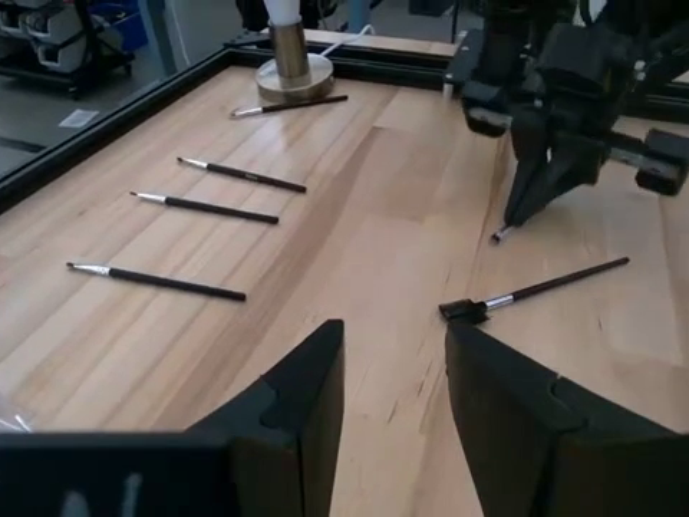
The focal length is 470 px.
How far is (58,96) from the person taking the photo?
2779 mm

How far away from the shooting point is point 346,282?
32.8cm

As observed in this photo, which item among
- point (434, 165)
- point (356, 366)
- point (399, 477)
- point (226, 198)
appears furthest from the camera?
point (434, 165)

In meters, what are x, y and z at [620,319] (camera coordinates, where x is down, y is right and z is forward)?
(0.040, 0.179, 0.296)

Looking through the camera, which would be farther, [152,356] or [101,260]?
[101,260]

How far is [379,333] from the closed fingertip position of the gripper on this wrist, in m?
0.19

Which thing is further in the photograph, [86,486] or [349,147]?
[349,147]

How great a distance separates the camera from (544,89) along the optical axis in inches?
13.92

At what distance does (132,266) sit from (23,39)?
3.08 metres

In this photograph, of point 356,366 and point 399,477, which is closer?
point 399,477

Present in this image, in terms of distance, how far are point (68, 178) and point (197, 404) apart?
0.30m

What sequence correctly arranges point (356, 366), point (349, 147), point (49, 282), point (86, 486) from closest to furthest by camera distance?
point (86, 486), point (356, 366), point (49, 282), point (349, 147)

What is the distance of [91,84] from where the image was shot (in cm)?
275.1

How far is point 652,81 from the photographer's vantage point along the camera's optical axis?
499mm

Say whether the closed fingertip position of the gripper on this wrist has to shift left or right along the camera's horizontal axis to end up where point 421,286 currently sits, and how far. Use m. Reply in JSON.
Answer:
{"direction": "right", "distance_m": 0.041}

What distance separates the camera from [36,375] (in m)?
0.28

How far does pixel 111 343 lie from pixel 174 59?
9.541 ft

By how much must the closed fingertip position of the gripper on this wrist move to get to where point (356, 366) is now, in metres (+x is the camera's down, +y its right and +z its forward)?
(0.044, -0.005, 0.165)

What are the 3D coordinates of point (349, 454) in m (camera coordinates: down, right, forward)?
(0.100, 0.003, 0.235)

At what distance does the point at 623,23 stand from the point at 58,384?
0.45 meters

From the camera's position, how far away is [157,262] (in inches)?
13.71

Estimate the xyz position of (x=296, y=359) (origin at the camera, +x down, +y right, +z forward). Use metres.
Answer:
(0.018, -0.008, 0.082)

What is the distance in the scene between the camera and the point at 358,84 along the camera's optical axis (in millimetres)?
592

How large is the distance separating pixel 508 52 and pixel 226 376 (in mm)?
445

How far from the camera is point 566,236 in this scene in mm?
359

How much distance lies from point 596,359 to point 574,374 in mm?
19

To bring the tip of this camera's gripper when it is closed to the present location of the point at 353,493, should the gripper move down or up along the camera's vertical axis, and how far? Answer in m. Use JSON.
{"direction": "down", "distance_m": 0.092}
